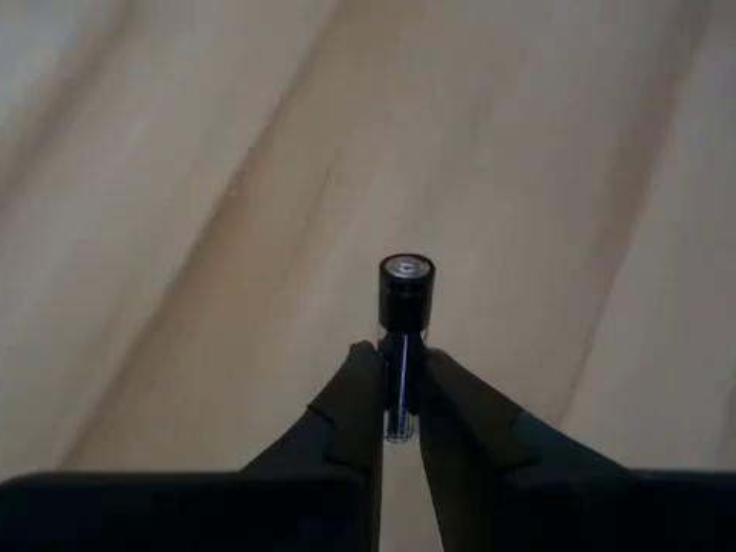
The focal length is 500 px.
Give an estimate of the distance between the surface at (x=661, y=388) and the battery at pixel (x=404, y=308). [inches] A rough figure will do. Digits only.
5
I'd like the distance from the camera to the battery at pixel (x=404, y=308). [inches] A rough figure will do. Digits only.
4
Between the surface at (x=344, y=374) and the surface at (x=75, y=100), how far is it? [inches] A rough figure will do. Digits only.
7
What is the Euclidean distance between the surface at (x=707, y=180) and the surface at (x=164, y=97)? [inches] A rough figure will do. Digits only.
8
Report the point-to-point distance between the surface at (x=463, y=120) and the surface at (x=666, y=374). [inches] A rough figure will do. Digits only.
4
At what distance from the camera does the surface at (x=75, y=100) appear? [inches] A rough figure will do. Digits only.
7
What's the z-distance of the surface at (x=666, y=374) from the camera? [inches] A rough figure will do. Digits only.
7
